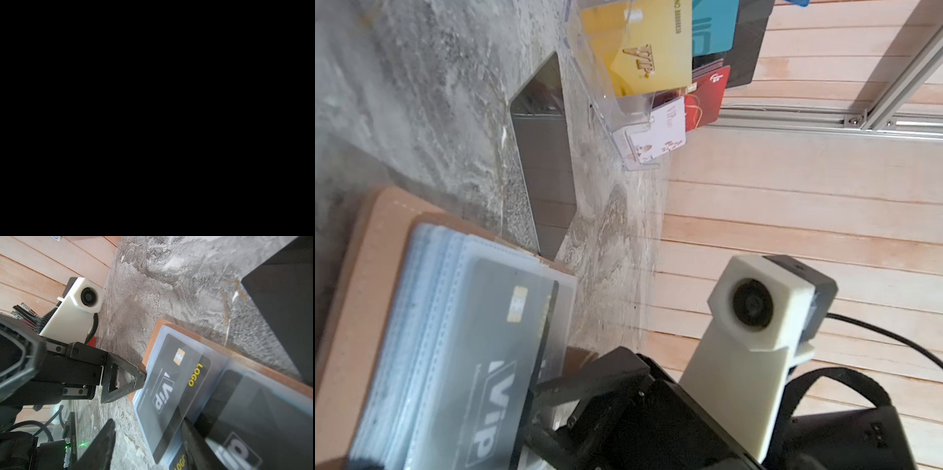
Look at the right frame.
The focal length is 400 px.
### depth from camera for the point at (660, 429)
19.2 centimeters

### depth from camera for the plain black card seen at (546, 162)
18.8 centimeters

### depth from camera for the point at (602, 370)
18.6 centimeters

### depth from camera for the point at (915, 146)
87.1 centimeters

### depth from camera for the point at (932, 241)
84.2 centimeters

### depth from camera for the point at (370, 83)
8.4 centimeters

